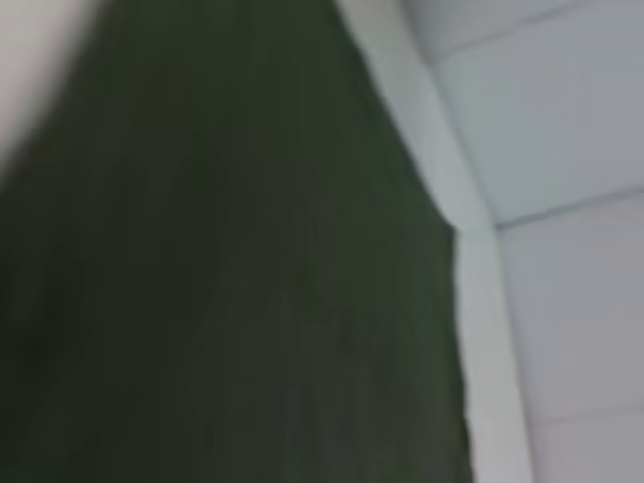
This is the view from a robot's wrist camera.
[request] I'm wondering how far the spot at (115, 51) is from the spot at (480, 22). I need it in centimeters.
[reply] Straight-line distance, the spot at (480, 22) to the spot at (115, 51): 69.7 centimeters.
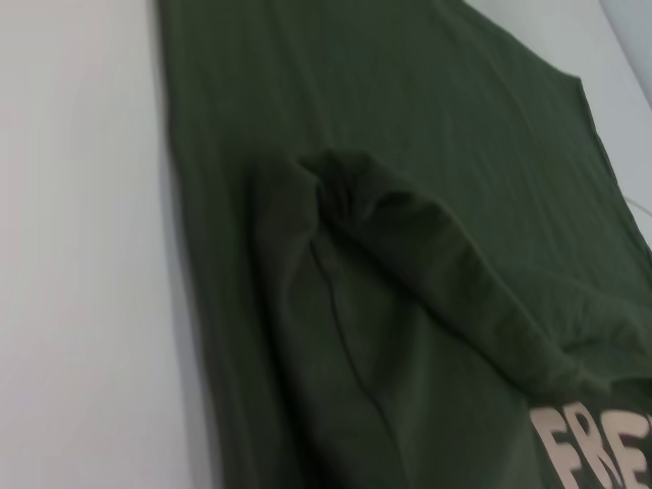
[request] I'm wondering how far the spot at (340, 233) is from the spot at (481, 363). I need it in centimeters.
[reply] Straight-line distance, the spot at (481, 363) to the spot at (340, 233): 9.2 centimeters.
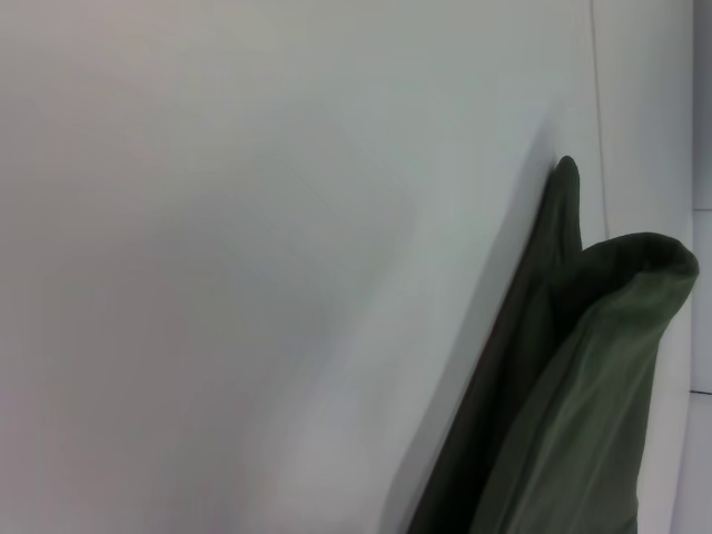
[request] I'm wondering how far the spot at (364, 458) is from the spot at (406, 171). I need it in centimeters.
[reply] Straight-line distance, the spot at (406, 171) to the spot at (364, 458): 8.2 centimeters.
